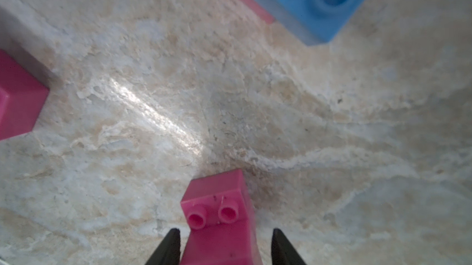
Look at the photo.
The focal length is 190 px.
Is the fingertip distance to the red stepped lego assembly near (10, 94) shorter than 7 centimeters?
no
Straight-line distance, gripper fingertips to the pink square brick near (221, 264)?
1.9 centimeters
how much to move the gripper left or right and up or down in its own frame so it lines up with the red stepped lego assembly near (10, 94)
10.2 centimeters left, 6.4 centimeters up
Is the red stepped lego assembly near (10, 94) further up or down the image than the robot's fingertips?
up
